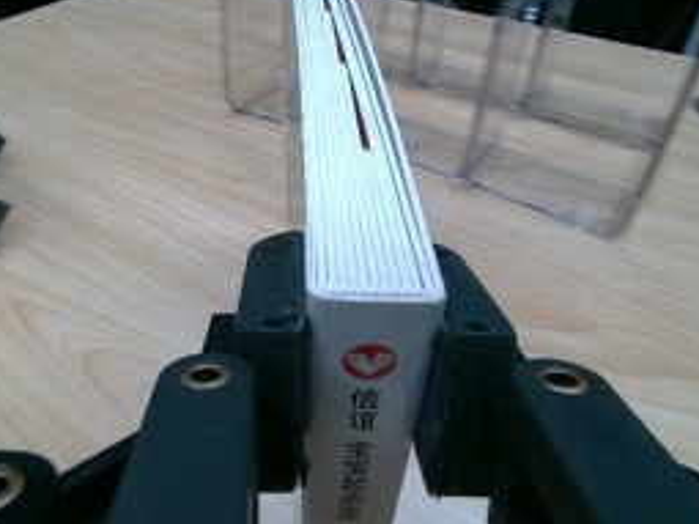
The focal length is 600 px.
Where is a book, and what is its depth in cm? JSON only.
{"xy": [365, 196], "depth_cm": 8.8}
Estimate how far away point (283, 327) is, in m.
0.08
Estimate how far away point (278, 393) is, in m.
0.08
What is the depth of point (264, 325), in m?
0.08
